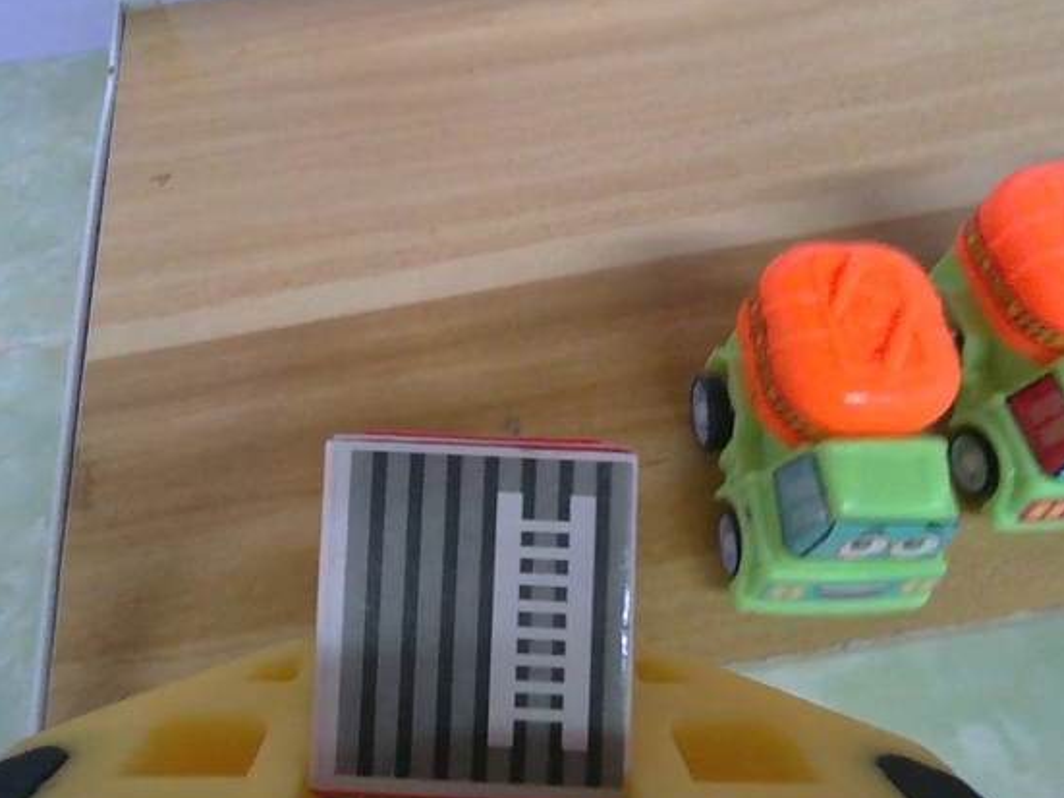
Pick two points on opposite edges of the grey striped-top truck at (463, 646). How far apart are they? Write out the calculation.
Actual size ≈ 2.6 cm
Edge pixels: (317, 642), (628, 652)
Size in the image = √((628 − 317)² + (652 − 642)²) = 311 px
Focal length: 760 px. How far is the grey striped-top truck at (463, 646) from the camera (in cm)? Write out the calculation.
Depth = focal length × actual size / size in the image = 760 × 2.6 / 311 = 6.4 cm
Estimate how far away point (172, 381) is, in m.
0.151
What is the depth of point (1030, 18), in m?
0.178
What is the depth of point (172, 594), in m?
0.130
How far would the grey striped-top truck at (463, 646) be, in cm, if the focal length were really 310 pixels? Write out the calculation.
Depth = focal length × actual size / size in the image = 310 × 2.6 / 311 = 2.6 cm
